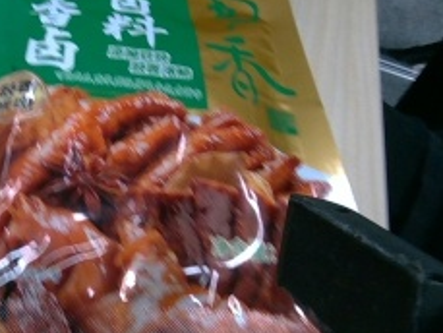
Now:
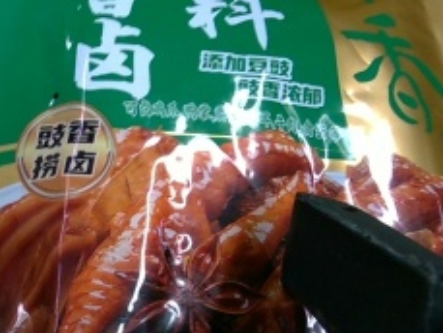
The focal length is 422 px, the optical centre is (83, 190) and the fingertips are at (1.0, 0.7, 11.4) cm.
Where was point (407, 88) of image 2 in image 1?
[243, 78]
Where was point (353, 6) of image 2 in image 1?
[218, 30]
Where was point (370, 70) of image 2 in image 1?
[222, 65]
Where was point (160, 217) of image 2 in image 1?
[71, 134]
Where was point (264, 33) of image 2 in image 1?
[153, 40]
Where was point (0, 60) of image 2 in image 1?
out of view
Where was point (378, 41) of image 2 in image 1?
[229, 51]
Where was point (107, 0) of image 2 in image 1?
[51, 16]
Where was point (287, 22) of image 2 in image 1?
[169, 36]
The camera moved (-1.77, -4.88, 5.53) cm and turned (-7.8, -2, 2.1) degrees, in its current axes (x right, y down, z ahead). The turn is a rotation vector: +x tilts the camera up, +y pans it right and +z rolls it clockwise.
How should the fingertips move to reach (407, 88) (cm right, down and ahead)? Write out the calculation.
Match in image 1: (243, 78)
Lens distortion: small
With the camera's turn undone = (243, 78) rotated by (7.8, 2, -2.1) degrees = (263, 5)
Parallax in x = 263 - 407 = -144 px
Pixels from centre = 263 - 83 = 180 px
Depth = (focal length × move right - pixels from centre × move ahead) / parallax = (422 × (-1.77) - 180 × 5.53) / (-144) = (-746.94 - 995.4) / (-144) = -1742.34 / (-144) = 12.1 cm
Right of the camera = (x - centre x) × depth / focal length = (407 - 83) × 12.1 / 422 = 9.3 cm
Down from the camera = (y - centre y) × depth / focal length = (88 - 190) × 12.1 / 422 = -2.9 cm
Offset = (right, down, depth) - fingertips = (9.3, -2.9, 12.1) - (1.0, 0.7, 11.4) = (8.3, -3.6, 0.7) cm
Is that point where the fingertips would close? no
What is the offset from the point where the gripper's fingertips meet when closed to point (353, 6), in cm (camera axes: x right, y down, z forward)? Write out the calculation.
Match in image 1: (218, 30)
Lens distortion: small
With the camera's turn undone = (218, 30) rotated by (7.8, 2, -2.1) degrees = (236, -48)
Parallax in x = 236 - 353 = -117 px
Pixels from centre = 236 - 83 = 153 px
Depth = (focal length × move right - pixels from centre × move ahead) / parallax = (422 × (-1.77) - 153 × 5.53) / (-117) = (-746.94 - 846.09) / (-117) = -1593.03 / (-117) = 13.6 cm
Right of the camera = (x - centre x) × depth / focal length = (353 - 83) × 13.6 / 422 = 8.7 cm
Down from the camera = (y - centre y) × depth / focal length = (6 - 190) × 13.6 / 422 = -5.9 cm
Offset = (right, down, depth) - fingertips = (8.7, -5.9, 13.6) - (1.0, 0.7, 11.4) = (7.7, -6.6, 2.2) cm
Is that point where the fingertips would close? no
